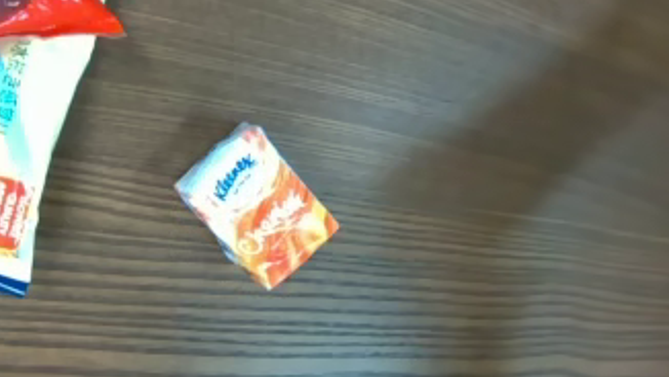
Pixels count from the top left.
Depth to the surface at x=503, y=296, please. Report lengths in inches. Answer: 18.4 in.
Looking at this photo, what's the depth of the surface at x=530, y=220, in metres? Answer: 0.468 m.
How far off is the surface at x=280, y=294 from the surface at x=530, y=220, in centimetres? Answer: 19.3 cm.
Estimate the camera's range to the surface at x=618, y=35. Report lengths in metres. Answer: 0.483 m.
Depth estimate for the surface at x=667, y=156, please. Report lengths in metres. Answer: 0.532 m.
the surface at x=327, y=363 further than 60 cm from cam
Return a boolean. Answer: False
